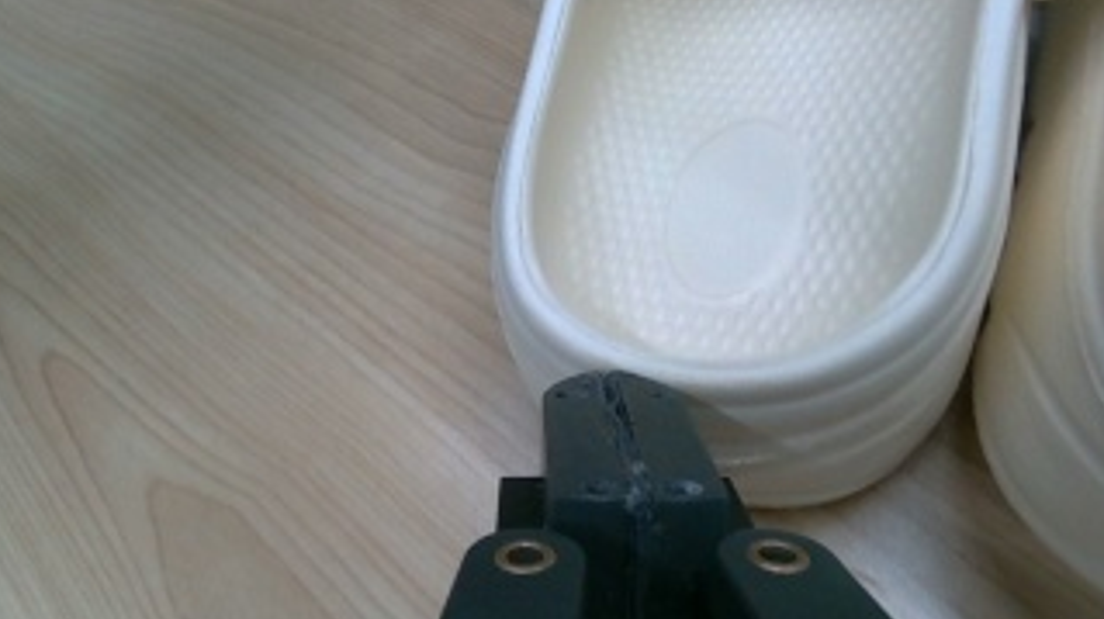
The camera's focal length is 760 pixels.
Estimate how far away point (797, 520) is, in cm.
14.0
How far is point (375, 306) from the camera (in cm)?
18.5
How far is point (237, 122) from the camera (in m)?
0.231
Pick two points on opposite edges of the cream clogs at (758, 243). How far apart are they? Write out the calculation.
Physical span ≈ 8.0 cm
Opposite edges: (496, 243), (998, 243)
Span in pixels = 998 − 496 = 502 px
